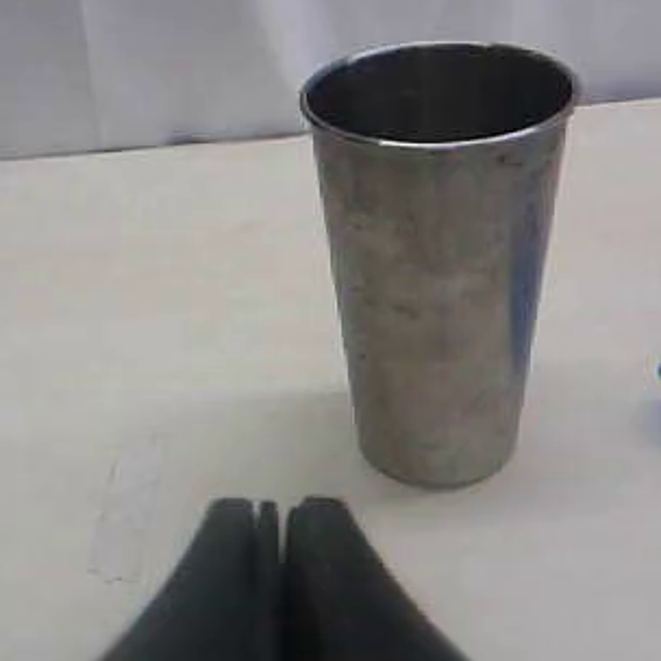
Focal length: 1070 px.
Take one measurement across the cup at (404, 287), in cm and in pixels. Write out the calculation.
Physical size: about 15.6 cm
Edge pixels: (373, 464), (448, 42)
Apparent size = sqrt((448 - 373)^2 + (464 - 42)^2) = 429 px
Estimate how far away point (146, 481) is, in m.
0.418
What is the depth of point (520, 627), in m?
0.346
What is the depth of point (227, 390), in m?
0.464
